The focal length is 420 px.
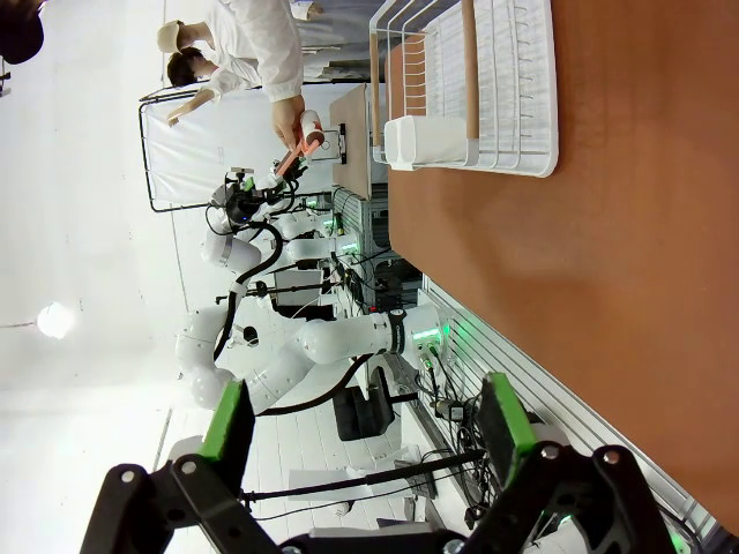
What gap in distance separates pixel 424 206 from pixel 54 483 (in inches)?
141.06

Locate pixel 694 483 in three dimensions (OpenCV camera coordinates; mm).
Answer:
(327, 200, 295)

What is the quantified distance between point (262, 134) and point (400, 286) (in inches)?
74.09

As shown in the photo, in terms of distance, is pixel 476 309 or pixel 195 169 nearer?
pixel 476 309

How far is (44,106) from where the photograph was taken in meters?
2.869

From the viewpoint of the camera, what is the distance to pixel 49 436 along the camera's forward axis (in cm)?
283.7

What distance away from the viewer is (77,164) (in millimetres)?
3162

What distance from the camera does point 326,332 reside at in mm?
1064

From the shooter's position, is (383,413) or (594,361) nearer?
(594,361)

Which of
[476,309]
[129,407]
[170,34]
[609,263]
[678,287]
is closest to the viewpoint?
[678,287]

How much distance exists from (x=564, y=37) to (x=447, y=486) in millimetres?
1211

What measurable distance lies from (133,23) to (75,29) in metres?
0.650

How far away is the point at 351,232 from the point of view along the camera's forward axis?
2.318 metres

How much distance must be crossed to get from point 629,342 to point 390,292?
2.105 m

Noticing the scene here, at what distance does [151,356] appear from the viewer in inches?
156.10

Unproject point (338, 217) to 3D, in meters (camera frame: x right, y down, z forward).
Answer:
(-0.202, -0.435, 2.660)

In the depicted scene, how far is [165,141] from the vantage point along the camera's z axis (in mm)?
3167

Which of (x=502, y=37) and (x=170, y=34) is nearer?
(x=502, y=37)

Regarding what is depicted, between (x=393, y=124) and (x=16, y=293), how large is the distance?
4.746 meters

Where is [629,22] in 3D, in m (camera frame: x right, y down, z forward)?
(0.279, -0.282, 0.322)

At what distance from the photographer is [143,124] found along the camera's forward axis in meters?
3.063

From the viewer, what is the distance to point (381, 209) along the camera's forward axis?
2.107 meters

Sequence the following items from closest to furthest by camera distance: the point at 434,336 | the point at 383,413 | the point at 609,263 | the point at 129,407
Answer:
the point at 609,263, the point at 434,336, the point at 383,413, the point at 129,407
